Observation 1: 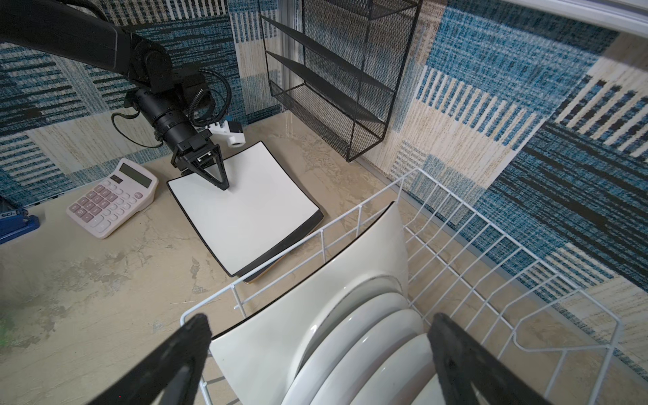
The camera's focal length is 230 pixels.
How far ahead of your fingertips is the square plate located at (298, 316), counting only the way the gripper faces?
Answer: 2.5in
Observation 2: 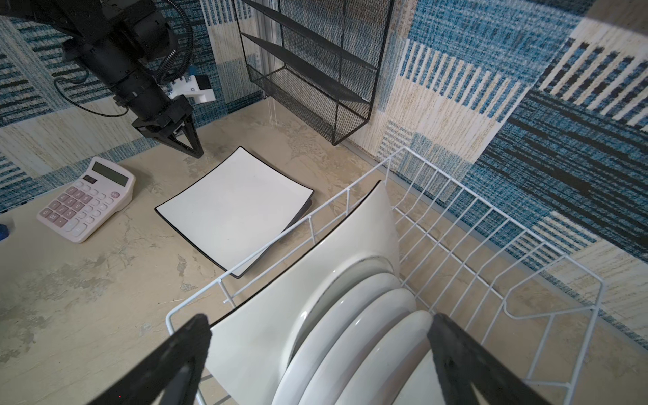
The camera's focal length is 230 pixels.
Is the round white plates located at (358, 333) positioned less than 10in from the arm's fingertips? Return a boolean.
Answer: True
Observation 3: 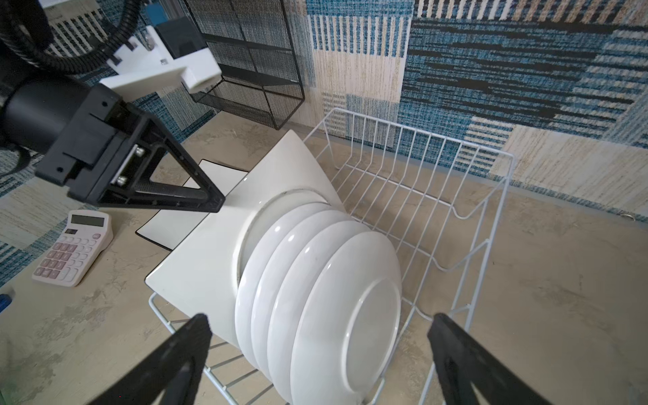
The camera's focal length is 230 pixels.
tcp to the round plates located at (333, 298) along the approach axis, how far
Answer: 3.4in
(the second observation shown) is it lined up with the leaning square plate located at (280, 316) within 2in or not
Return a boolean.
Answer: False
